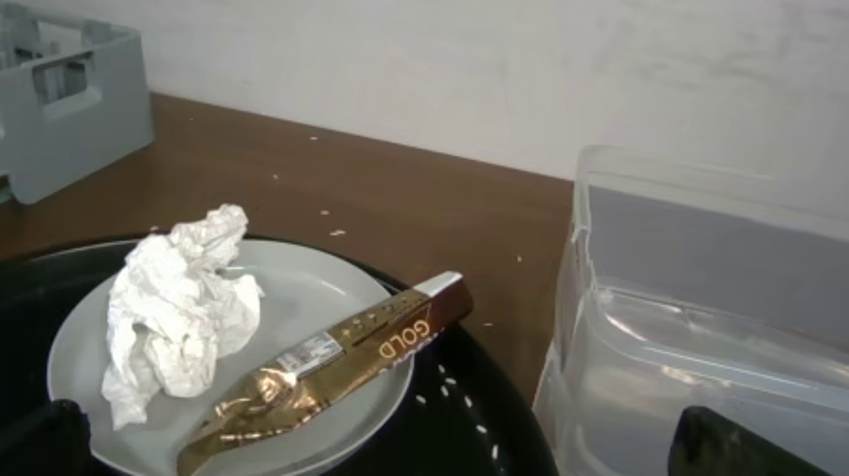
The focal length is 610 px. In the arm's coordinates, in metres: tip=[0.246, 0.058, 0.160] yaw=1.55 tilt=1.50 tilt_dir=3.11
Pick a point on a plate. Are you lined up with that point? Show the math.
Plate: pixel (81, 367)
Spot straight below the gripper: below the picture
Offset right in the picture: about -0.137 m
Offset up in the picture: about 0.168 m
Picture right, in the arm's axes = (cos(yaw), sin(yaw)) = (cos(1.55), sin(1.55)) = (0.021, 1.000)
Picture up, in the arm's axes = (-sin(yaw), cos(yaw)) = (-1.000, 0.021)
Move = offset right * picture right + offset up * picture up = -0.137 * (0.021, 1.000) + 0.168 * (-1.000, 0.021) = (-0.171, -0.133) m
Goal = tip + move = (0.246, 0.058) + (-0.171, -0.133) = (0.075, -0.075) m
Distance to move = sqrt((-0.171)^2 + (-0.133)^2) = 0.217 m
Lined up (within 0.02 m)? 0.217 >= 0.02, so no
